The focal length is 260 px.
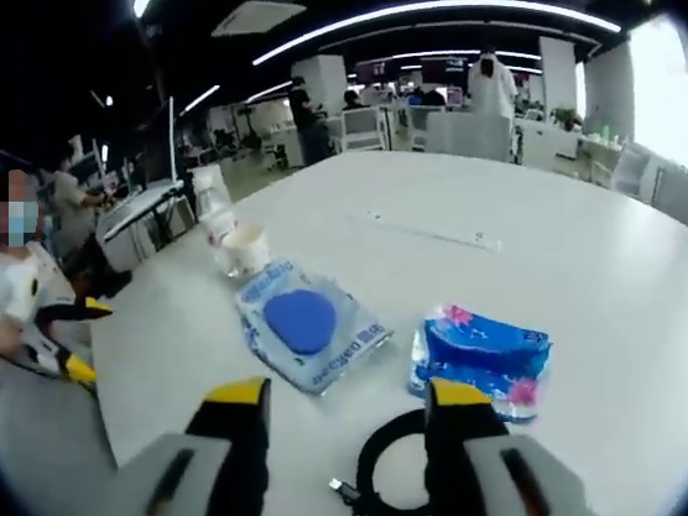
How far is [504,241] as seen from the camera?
0.375 m

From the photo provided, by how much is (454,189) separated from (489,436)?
0.614 metres

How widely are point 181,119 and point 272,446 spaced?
616.3 centimetres

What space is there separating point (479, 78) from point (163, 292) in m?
2.763

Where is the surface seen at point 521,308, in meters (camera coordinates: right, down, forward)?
(0.216, 0.060, 0.258)

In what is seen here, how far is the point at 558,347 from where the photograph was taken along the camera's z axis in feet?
0.655

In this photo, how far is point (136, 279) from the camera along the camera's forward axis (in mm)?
500

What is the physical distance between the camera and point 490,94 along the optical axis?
5.804 feet

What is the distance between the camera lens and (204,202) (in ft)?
1.168

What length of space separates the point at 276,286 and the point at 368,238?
18.2cm

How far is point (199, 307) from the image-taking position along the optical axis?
1.201 feet

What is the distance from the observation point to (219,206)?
0.367 m

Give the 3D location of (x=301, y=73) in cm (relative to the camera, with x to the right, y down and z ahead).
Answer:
(-93.3, -407.0, 461.0)

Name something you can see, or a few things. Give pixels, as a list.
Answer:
- black cable [397, 493]

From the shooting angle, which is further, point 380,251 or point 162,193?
point 162,193

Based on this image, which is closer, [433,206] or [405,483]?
[405,483]

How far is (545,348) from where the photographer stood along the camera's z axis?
0.165 metres

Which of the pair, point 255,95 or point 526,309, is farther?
point 255,95
